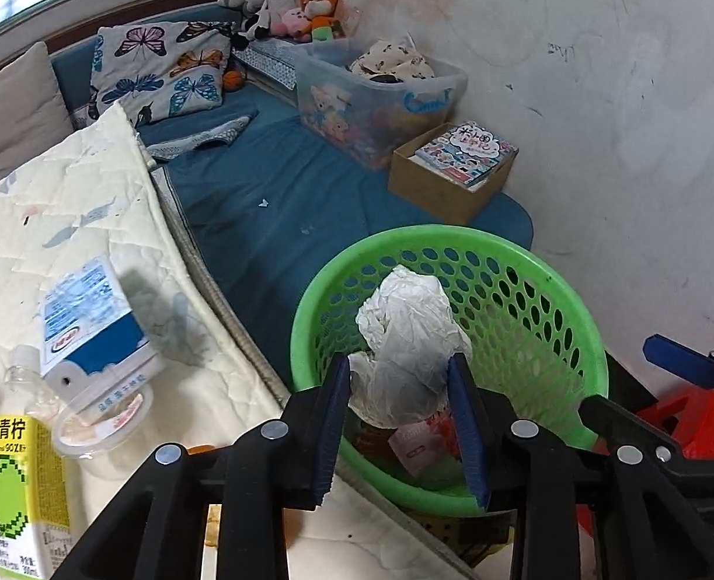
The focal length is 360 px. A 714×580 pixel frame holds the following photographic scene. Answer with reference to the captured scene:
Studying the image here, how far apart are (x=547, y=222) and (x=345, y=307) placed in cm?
71.1

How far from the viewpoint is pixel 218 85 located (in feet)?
3.731

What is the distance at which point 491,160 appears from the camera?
2.498 ft

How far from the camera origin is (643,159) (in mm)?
534

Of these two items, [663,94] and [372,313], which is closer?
[372,313]

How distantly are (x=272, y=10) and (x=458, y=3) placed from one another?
31.10 inches

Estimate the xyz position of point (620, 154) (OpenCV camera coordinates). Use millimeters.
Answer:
(556, -287, 573)

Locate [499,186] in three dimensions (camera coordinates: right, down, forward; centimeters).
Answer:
(36.0, -26.4, 83.9)

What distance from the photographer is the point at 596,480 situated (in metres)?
0.058

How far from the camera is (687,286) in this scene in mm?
556

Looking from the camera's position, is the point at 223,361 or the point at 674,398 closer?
the point at 223,361

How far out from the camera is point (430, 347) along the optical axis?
0.116 metres

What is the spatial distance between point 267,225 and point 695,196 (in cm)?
91.0

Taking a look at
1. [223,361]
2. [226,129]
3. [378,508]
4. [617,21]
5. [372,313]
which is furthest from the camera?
[226,129]

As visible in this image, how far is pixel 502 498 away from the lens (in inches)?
2.46

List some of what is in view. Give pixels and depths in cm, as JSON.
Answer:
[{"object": "crumpled white paper wad", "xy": [407, 342], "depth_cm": 11.7}]

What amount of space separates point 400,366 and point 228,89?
1.436m

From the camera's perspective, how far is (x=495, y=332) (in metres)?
0.399
